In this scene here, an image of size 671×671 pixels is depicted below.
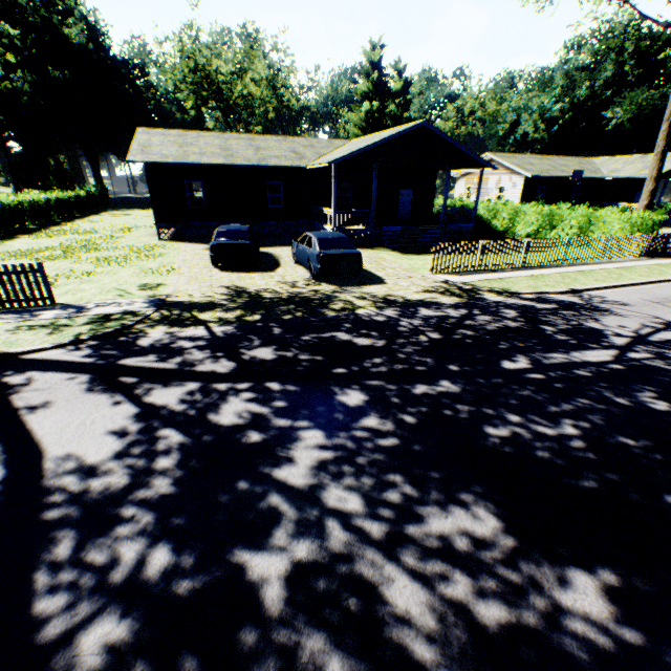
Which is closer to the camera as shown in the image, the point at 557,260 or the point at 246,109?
the point at 557,260

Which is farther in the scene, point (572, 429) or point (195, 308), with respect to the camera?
point (195, 308)

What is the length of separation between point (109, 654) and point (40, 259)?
61.6 ft

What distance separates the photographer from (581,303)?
10969 mm

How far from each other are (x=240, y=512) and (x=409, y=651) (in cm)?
209

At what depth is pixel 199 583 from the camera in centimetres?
315

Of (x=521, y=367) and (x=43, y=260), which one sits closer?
(x=521, y=367)

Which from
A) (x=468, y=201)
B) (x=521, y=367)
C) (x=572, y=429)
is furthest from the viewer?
(x=468, y=201)

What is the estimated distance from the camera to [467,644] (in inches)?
109

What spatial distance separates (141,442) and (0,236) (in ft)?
88.2

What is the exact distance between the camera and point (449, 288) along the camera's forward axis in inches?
477

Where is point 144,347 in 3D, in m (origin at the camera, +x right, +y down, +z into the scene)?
(-4.32, 0.27, 7.57)

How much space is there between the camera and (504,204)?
25469mm

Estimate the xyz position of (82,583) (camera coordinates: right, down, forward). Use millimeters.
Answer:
(-2364, 2315, 3133)

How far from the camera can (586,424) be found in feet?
17.6

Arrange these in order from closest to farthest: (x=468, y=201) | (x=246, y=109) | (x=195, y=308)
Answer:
(x=195, y=308) < (x=468, y=201) < (x=246, y=109)

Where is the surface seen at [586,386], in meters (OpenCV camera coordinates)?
(4.76, 0.96, 6.36)

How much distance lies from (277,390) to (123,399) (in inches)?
103

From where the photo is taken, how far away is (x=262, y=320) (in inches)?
360

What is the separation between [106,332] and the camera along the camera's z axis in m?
8.08

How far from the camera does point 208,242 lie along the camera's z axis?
829 inches

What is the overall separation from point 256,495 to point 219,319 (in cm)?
605

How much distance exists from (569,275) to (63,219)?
135 ft
